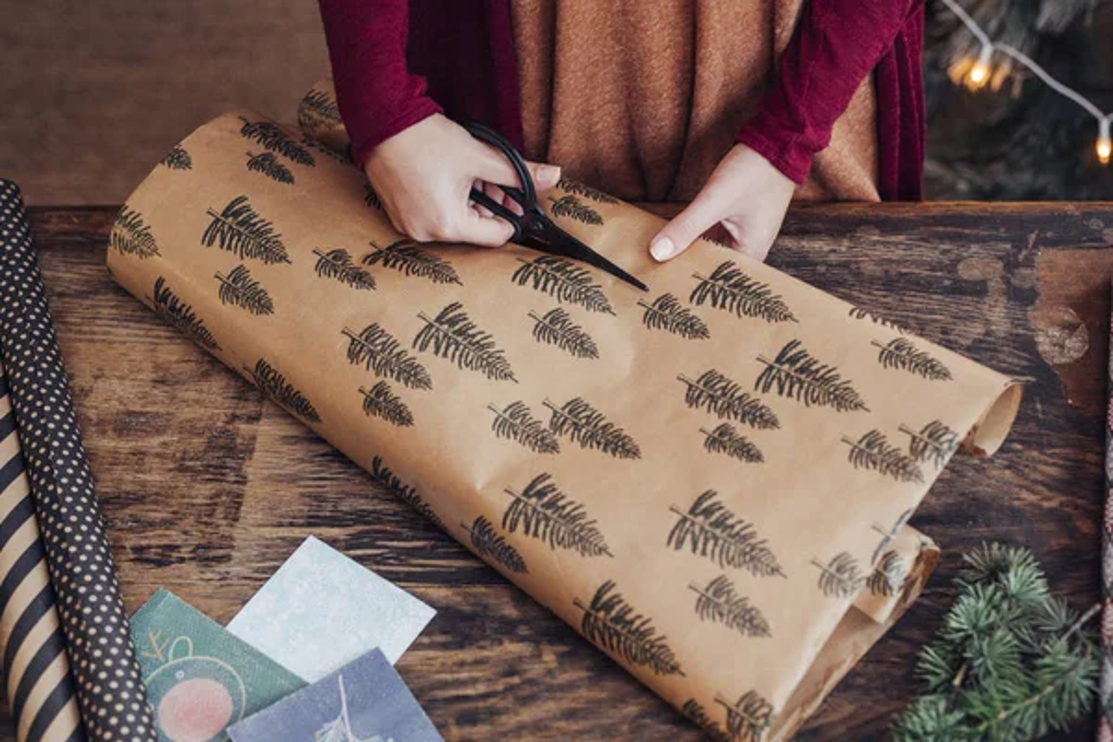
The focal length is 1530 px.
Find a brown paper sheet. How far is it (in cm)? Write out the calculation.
Location: (585, 409)
Edges: (132, 201), (926, 572)
Apparent size = √((926 - 132)² + (572 - 201)²) = 876 px
True size ≈ 57.6 cm
Distance from the camera = focal length · true size / apparent size = 1530 · 57.6 / 876 = 100.6 cm
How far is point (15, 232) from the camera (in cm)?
115.1
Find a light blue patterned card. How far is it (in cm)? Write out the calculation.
Location: (329, 613)
Edges: (236, 614), (434, 613)
Apparent size = √((434 - 236)² + (614 - 613)²) = 198 px
True size ≈ 13.3 cm
Distance from the camera = focal length · true size / apparent size = 1530 · 13.3 / 198 = 102.8 cm
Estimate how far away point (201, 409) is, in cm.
111.0
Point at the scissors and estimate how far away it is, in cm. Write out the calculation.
Location: (533, 214)
Edges: (460, 125), (642, 290)
Apparent size = √((642 - 460)² + (290 - 125)²) = 246 px
True size ≈ 17.3 cm
Distance from the camera = focal length · true size / apparent size = 1530 · 17.3 / 246 = 107.6 cm
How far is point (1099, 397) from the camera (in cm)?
107.6
